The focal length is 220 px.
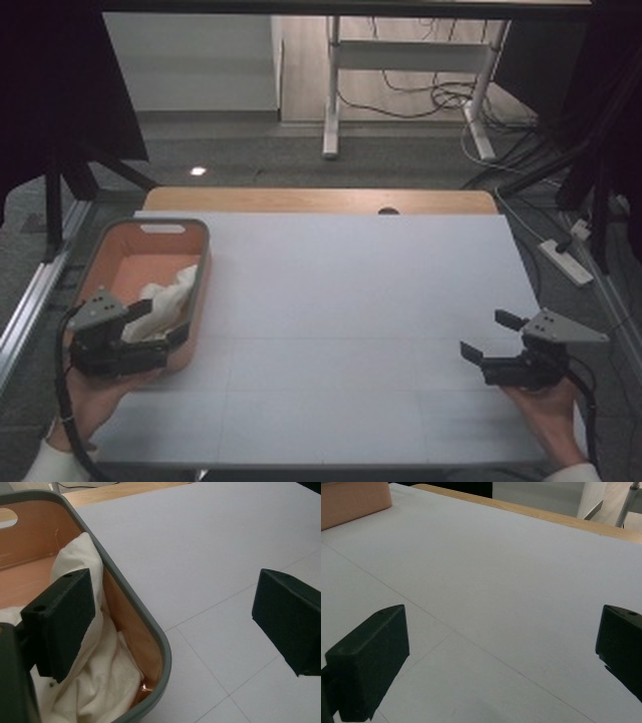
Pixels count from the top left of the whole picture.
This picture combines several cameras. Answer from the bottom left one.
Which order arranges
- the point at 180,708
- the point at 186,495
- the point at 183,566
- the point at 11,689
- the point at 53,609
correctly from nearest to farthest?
the point at 11,689 < the point at 53,609 < the point at 180,708 < the point at 183,566 < the point at 186,495

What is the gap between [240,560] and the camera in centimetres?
35.2

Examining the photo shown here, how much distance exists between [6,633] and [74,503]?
44.9 cm

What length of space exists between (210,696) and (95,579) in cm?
15.5

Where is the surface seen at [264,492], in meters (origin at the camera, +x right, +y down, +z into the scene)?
(0.249, -0.264, 0.520)

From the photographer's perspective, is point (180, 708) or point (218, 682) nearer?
point (180, 708)

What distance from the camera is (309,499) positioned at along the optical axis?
0.520 meters

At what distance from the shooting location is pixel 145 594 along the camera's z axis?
0.932 ft

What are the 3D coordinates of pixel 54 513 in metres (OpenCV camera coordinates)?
(-0.129, -0.108, 0.263)

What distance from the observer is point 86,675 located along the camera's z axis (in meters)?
0.172

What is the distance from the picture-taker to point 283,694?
22.3cm

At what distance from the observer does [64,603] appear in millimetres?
78

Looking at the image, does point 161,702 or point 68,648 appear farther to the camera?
point 161,702

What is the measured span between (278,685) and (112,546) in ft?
0.937

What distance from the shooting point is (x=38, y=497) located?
0.251 metres

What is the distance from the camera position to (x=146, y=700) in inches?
4.84

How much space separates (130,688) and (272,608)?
0.428ft
